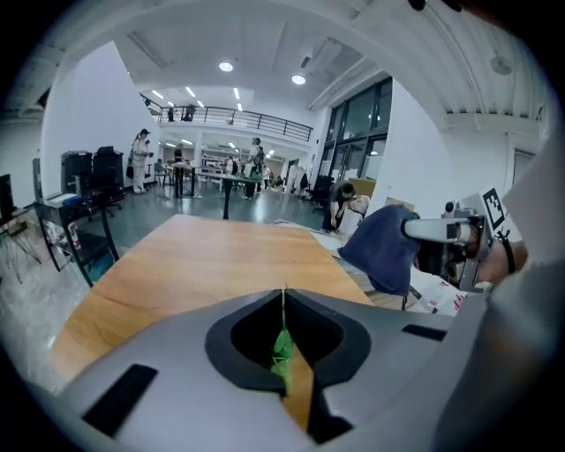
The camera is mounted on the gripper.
point <342, 124> camera distance - 4.2 m
far object point <312, 182> vs point <169, 195> - point <312, 182>
point <184, 210> or point <252, 226> in front - point <252, 226>
